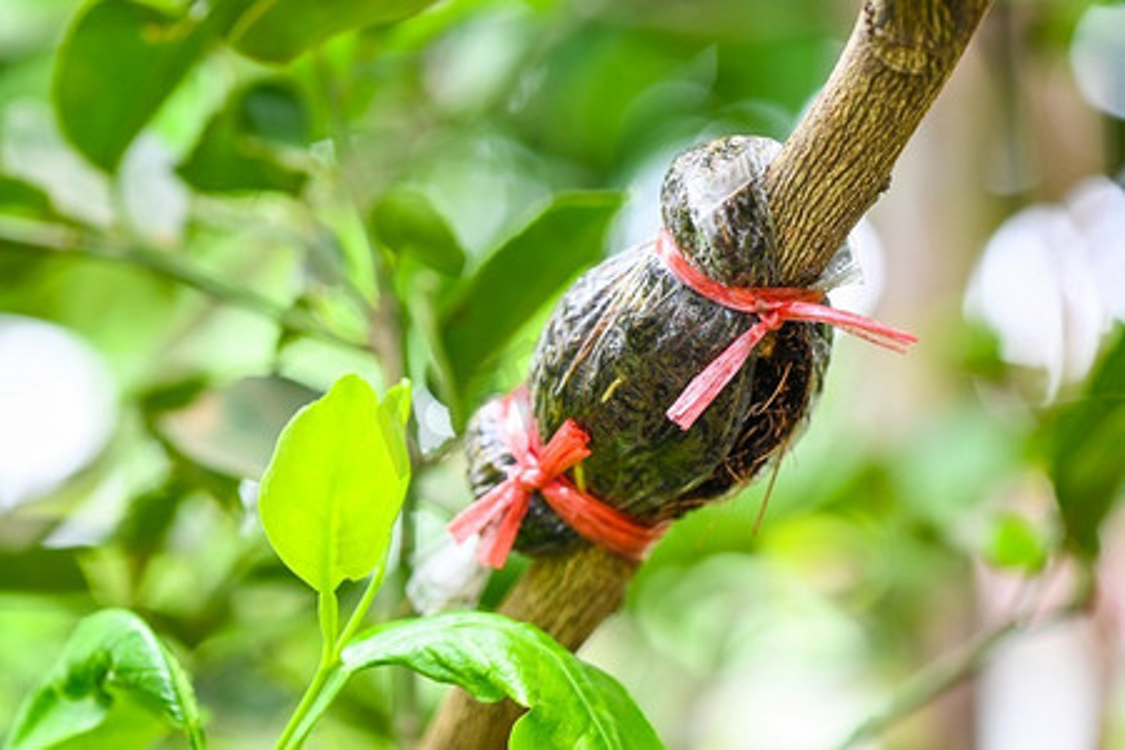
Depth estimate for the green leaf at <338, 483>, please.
0.491 m
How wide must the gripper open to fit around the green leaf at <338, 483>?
0.031 m
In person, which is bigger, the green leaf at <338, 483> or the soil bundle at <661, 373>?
The soil bundle
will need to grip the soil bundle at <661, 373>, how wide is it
0.063 m
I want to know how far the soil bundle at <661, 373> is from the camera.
0.512 m
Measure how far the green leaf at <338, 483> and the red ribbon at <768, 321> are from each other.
0.105 m
